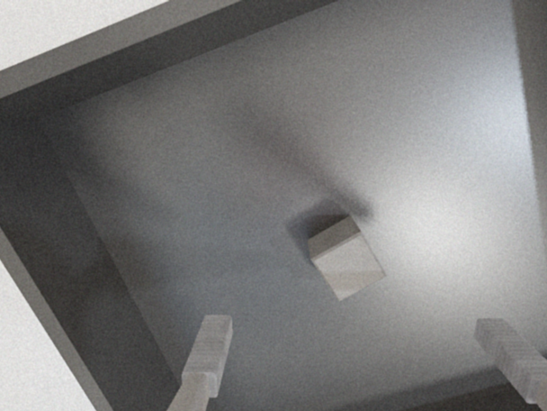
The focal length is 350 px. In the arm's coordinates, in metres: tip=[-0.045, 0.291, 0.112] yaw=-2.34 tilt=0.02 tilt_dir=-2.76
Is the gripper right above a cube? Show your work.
Cube: pixel (345, 259)
Spot straight below the gripper: (336, 277)
Offset right in the image: about 0.003 m
Offset up in the image: about 0.010 m
Image right, in the arm's axes = (cos(yaw), sin(yaw)) = (cos(-2.34), sin(-2.34)) = (-0.696, -0.718)
Image up, in the arm's axes = (-sin(yaw), cos(yaw)) = (0.718, -0.696)
Move = offset right * image right + offset up * image up = 0.003 * (-0.696, -0.718) + 0.010 * (0.718, -0.696) = (0.005, -0.009) m
Goal = tip + move = (-0.045, 0.291) + (0.005, -0.009) = (-0.040, 0.282) m
Distance to move = sqrt(0.005^2 + (-0.009)^2) = 0.010 m
Lined up (within 0.02 m)? 0.010 < 0.02, so yes
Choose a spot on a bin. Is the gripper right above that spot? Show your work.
Bin: pixel (264, 156)
Spot straight below the gripper: (336, 277)
Offset right in the image: about -0.035 m
Offset up in the image: about 0.053 m
Image right, in the arm's axes = (cos(yaw), sin(yaw)) = (cos(-2.34), sin(-2.34)) = (-0.696, -0.718)
Image up, in the arm's axes = (-sin(yaw), cos(yaw)) = (0.718, -0.696)
Move = offset right * image right + offset up * image up = -0.035 * (-0.696, -0.718) + 0.053 * (0.718, -0.696) = (0.062, -0.012) m
Goal = tip + move = (-0.045, 0.291) + (0.062, -0.012) = (0.017, 0.279) m
Distance to move = sqrt(0.062^2 + (-0.012)^2) = 0.063 m
Lined up (within 0.02 m)? 0.063 >= 0.02, so no
